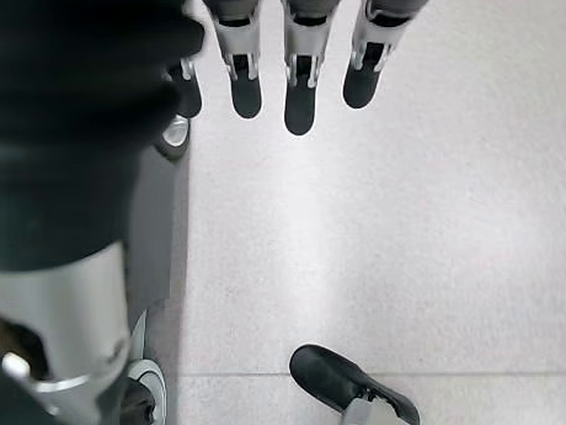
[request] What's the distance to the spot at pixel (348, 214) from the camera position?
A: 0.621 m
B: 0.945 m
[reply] A
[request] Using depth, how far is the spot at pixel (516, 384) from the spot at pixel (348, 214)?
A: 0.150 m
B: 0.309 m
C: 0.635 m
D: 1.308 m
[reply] B
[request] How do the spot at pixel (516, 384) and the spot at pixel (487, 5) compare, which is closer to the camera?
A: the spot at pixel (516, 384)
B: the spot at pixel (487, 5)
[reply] A
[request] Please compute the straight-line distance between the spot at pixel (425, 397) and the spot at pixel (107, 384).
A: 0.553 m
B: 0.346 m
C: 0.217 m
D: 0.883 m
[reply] A
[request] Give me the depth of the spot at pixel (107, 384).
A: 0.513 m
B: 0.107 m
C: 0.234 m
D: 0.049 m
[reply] B
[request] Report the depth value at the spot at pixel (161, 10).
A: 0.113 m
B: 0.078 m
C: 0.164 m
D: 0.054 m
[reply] D
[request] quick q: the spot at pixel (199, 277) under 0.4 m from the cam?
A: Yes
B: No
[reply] B
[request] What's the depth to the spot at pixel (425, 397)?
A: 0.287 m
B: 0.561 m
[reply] B
